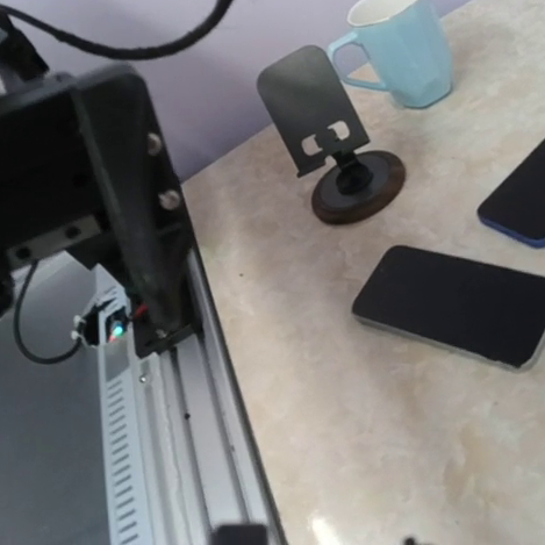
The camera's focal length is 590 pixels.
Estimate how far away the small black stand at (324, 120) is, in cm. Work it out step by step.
True span ≈ 15.5 cm
Edge pixels: (291, 54), (371, 214)
Apparent span = √((371 − 291)² + (214 − 54)²) = 179 px
Distance = focal length × true span / apparent span = 590 × 15.5 / 179 = 51.1 cm
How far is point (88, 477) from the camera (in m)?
0.474
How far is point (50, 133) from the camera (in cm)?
17.5
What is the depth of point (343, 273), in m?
0.489
